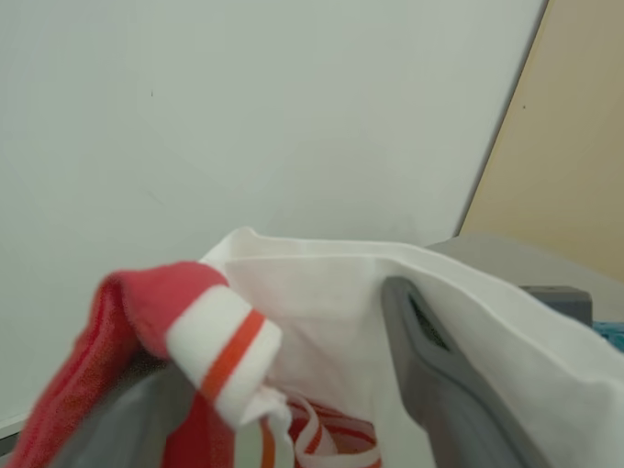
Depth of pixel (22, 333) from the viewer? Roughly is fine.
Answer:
63 cm.
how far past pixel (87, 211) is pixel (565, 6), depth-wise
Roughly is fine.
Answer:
73 cm.
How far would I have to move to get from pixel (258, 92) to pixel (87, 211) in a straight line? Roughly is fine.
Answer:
37 cm.
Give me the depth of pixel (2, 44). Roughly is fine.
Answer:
50 cm.
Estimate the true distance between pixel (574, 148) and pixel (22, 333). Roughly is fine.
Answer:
154 cm.
